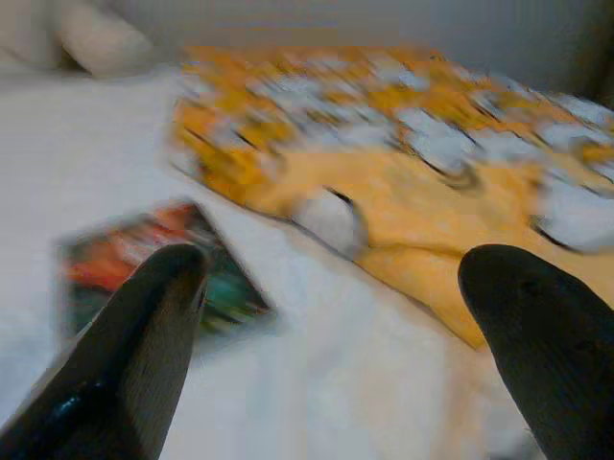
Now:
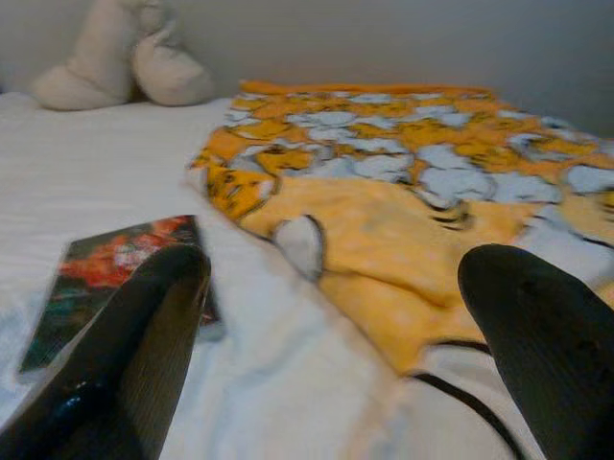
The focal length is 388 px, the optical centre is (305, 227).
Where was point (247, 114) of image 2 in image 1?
[203, 83]
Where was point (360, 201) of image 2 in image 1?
[378, 172]
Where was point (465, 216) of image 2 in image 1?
[474, 179]
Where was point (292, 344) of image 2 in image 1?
[352, 325]
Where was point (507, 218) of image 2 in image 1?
[514, 177]
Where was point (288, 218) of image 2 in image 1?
[304, 195]
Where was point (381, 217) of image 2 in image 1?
[404, 186]
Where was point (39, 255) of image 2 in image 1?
[28, 262]
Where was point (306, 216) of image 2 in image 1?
[329, 191]
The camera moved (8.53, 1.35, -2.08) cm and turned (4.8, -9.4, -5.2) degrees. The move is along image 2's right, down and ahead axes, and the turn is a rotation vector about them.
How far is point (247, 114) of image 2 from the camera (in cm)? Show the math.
Match in image 1: (203, 83)
Lens distortion: small
Without the rotation = (203, 83) rotated by (-4.8, 9.4, 5.2) degrees = (282, 117)
Disparity in x = 282 - 247 = 35 px
Pixels from centre = 282 - 305 = -23 px
Depth = (focal length * move right - pixels from centre * move ahead) / disparity = (388 * 8.53 - (-23) * (-2.08)) / 35 = (3309.64 - 47.84) / 35 = 3261.8 / 35 = 93.2 cm
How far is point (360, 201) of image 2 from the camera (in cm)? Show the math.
Match in image 1: (378, 172)
Lens distortion: small
Without the rotation = (378, 172) rotated by (-4.8, 9.4, 5.2) degrees = (449, 213)
Disparity in x = 449 - 360 = 89 px
Pixels from centre = 449 - 305 = 144 px
Depth = (focal length * move right - pixels from centre * move ahead) / disparity = (388 * 8.53 - 144 * (-2.08)) / 89 = (3309.64 - (-299.52)) / 89 = 3609.16 / 89 = 40.6 cm
